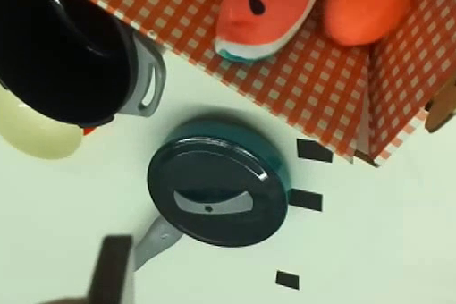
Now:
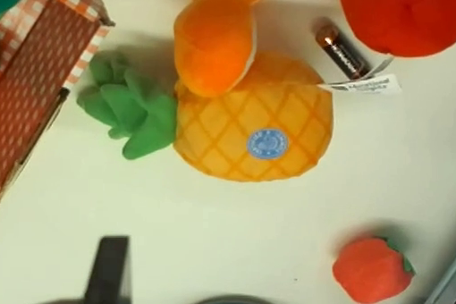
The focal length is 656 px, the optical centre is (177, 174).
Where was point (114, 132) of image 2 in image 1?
out of view
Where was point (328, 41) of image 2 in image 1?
out of view
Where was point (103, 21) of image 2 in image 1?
out of view
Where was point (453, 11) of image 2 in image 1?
out of view
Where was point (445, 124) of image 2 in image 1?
out of view
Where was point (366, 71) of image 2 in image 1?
out of view
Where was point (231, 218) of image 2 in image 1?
out of view
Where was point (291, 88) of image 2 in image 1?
out of view
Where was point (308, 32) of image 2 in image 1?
out of view
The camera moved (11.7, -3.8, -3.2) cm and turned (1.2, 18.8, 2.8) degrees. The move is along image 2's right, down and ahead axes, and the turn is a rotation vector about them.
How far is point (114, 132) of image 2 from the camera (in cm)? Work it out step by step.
In image 1: out of view, so can't triangulate
Depth by eye ≈ 44.4 cm
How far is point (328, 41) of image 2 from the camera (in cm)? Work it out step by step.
In image 1: out of view, so can't triangulate
Depth by eye ≈ 42.1 cm
